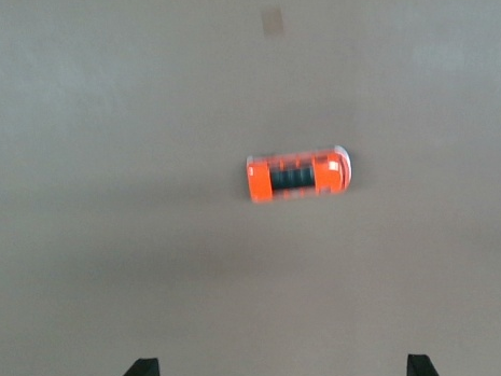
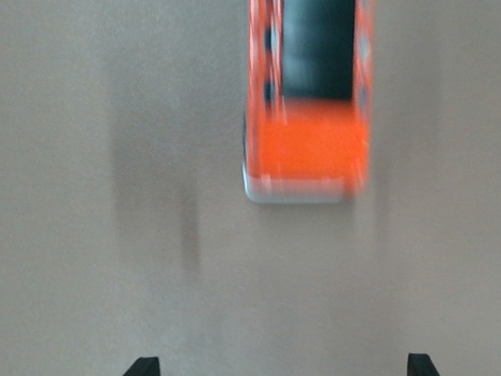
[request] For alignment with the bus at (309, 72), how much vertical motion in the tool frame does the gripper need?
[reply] up: 11.2 cm
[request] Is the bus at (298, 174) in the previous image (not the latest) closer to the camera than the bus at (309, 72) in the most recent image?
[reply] no
